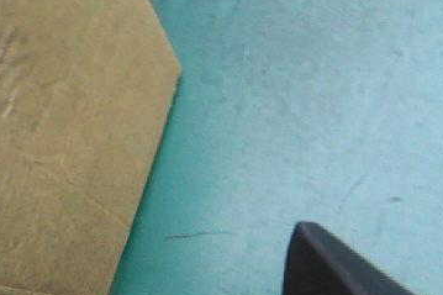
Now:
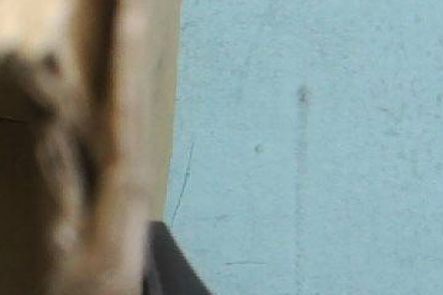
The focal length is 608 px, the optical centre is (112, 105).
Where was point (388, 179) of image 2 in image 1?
out of view
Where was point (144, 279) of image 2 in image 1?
on the gripper
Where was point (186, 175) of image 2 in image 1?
out of view
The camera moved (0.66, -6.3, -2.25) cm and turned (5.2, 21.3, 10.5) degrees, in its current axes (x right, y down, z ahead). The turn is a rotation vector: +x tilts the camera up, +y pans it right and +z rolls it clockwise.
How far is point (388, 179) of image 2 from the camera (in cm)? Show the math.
Match in image 1: out of view, so can't triangulate
Depth ≈ 29.3 cm
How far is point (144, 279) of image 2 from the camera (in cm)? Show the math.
Match in image 1: it moves with the camera, so can't triangulate
Depth ≈ 9.6 cm
